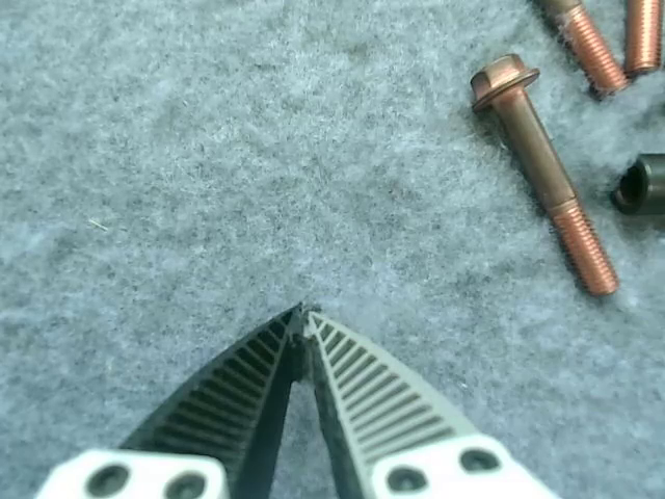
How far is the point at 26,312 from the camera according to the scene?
5.45 inches

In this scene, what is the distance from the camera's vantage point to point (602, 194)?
5.68 inches

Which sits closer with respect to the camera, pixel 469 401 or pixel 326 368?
pixel 326 368

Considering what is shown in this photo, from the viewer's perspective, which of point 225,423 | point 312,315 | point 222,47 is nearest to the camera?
point 225,423

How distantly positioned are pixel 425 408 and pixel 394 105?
9.4 cm

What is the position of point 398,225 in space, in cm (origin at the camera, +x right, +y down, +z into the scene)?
(2.0, -0.8, 14.2)

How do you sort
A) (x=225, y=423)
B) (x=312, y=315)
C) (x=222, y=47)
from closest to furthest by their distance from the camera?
(x=225, y=423) → (x=312, y=315) → (x=222, y=47)

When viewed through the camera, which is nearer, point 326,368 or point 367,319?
point 326,368

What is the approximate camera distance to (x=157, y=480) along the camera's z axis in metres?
0.070

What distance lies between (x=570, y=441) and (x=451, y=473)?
0.279ft

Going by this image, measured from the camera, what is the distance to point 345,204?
14.3cm

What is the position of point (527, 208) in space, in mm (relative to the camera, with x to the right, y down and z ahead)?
(59, -13, 143)

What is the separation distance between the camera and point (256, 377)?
0.103 metres

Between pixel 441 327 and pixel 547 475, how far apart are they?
51mm

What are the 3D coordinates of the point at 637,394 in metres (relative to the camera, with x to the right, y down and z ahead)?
(0.090, 0.042, 0.138)

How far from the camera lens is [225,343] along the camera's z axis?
138 mm

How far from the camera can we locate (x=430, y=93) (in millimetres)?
147

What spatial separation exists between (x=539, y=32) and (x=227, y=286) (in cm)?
12.7

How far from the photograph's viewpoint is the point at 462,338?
0.139 metres

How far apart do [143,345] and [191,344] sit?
14 millimetres

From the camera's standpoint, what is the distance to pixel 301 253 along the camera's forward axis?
0.463 feet

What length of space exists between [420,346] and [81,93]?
0.425 feet
